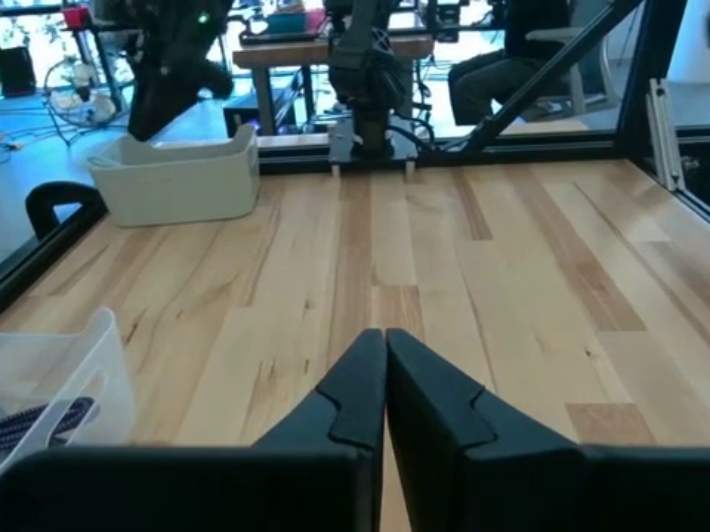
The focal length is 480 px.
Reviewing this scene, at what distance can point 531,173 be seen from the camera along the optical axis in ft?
2.20

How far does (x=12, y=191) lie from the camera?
288.7 cm

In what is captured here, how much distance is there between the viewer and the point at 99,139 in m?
3.58

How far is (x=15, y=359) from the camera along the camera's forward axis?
35.9cm

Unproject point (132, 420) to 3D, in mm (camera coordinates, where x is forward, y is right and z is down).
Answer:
(340, -162, 112)

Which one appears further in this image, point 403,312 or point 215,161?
point 215,161

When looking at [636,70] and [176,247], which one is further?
[636,70]

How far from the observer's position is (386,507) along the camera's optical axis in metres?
0.28

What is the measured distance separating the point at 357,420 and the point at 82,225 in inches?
25.21

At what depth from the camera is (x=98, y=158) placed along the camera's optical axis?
58.4 centimetres

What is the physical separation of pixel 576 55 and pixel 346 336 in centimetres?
48.2

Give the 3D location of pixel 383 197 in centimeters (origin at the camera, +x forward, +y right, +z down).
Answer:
(62.9, 3.7, -9.0)

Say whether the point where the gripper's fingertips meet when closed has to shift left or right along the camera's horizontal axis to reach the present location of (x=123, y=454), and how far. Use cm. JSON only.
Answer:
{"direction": "left", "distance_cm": 2.4}

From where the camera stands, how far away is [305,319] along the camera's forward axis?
1.399ft

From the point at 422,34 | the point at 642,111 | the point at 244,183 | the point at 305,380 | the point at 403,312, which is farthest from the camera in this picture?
the point at 422,34

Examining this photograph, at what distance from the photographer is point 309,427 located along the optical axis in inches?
2.45

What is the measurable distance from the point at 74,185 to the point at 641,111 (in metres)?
0.76

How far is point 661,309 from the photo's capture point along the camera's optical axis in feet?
1.35

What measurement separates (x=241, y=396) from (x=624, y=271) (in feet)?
1.22

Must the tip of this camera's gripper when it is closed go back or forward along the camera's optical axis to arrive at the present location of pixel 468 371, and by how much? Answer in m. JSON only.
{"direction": "forward", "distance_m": 0.254}

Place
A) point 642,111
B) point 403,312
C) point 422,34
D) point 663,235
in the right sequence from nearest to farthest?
point 403,312 < point 663,235 < point 642,111 < point 422,34

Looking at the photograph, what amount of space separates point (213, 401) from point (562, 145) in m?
0.60

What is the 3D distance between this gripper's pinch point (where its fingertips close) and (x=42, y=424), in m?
0.23

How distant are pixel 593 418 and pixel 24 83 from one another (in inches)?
186.84

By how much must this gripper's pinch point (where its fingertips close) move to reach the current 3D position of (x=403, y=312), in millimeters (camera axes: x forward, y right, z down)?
(319, 35, 21)

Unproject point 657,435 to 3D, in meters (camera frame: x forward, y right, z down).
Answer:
(0.307, 0.193, 0.108)
